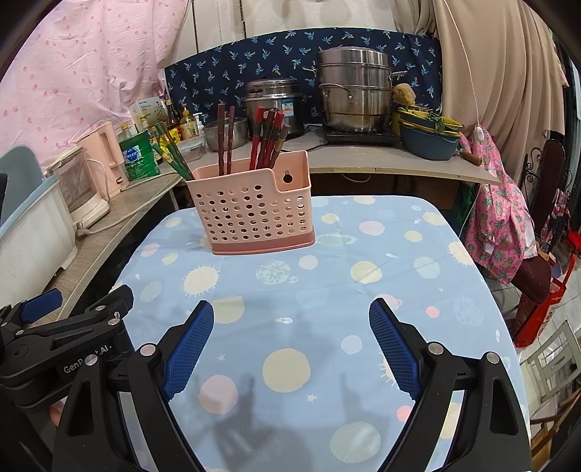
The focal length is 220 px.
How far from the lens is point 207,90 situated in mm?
937

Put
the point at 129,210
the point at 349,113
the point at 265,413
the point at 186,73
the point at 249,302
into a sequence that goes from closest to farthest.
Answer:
the point at 265,413 < the point at 249,302 < the point at 129,210 < the point at 349,113 < the point at 186,73

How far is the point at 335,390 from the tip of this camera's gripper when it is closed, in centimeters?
14.2

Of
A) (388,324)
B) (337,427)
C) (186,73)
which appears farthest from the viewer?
(186,73)

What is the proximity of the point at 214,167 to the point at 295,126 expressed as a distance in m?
0.603

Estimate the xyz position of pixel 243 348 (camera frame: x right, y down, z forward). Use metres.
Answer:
(-0.058, 0.126, 0.247)

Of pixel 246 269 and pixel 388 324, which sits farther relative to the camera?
pixel 246 269

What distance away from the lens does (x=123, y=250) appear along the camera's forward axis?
427mm

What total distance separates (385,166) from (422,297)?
42.5 centimetres

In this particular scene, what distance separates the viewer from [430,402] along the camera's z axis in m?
0.045

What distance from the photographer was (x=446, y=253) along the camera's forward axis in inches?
12.76

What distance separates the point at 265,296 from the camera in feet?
1.005

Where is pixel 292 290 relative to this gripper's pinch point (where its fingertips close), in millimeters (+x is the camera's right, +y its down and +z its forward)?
(0, 28, 181)

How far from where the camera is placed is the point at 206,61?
807mm

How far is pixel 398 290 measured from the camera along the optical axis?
284mm

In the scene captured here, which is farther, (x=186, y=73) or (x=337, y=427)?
(x=186, y=73)

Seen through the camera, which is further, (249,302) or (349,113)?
(349,113)

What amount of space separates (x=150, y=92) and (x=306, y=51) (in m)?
0.827

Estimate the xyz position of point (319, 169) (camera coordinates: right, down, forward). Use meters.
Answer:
(0.074, -0.200, 0.579)

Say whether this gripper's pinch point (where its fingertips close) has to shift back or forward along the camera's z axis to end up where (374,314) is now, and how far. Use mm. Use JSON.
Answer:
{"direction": "back", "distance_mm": 22}

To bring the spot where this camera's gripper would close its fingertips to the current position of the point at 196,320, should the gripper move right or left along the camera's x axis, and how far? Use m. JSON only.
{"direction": "left", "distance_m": 0.044}

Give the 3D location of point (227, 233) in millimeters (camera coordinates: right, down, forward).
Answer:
(-107, -18, 363)

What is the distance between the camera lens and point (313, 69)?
83.1cm

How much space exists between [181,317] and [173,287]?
2.67 inches

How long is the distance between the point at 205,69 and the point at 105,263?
3.487 feet

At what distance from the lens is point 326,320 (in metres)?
0.266

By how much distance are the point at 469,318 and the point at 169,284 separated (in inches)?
18.38
